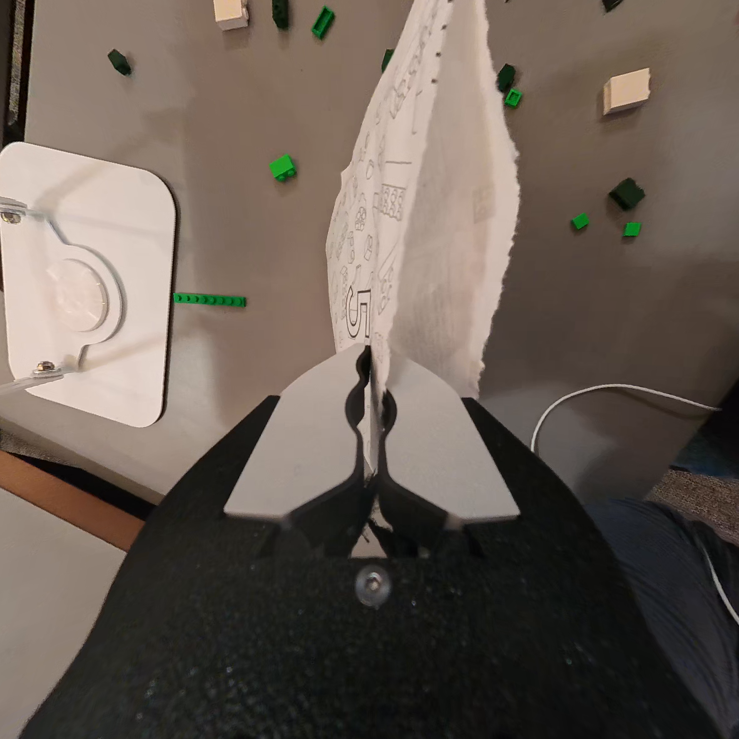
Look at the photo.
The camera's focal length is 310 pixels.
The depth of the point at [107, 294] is 10.6 in.
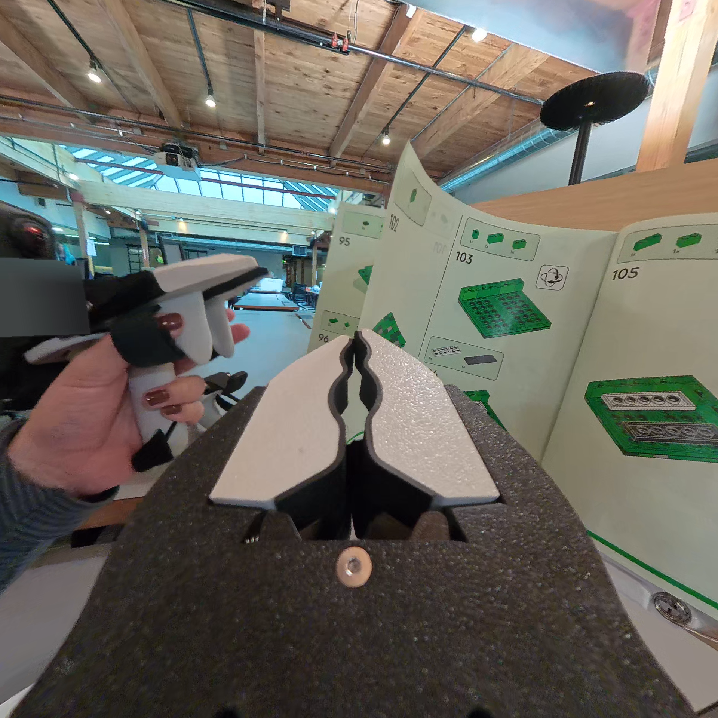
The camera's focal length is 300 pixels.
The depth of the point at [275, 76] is 143.6 in.
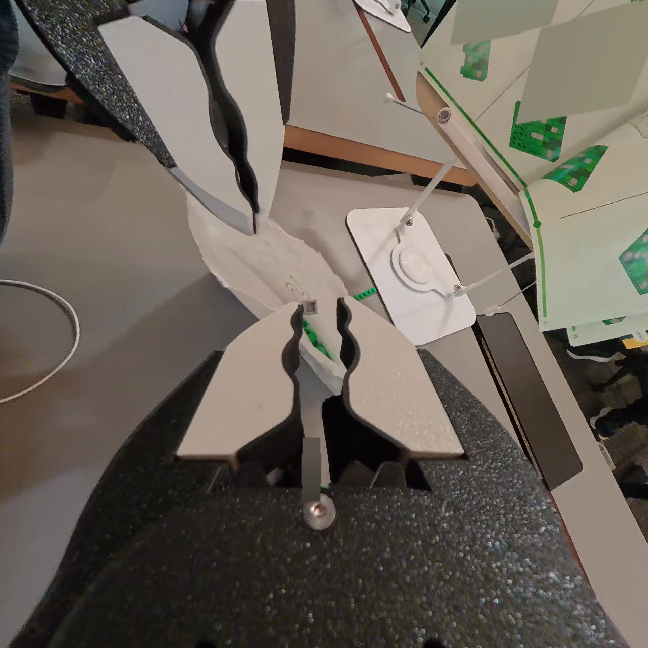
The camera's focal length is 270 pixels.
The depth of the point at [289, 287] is 6.1 in.
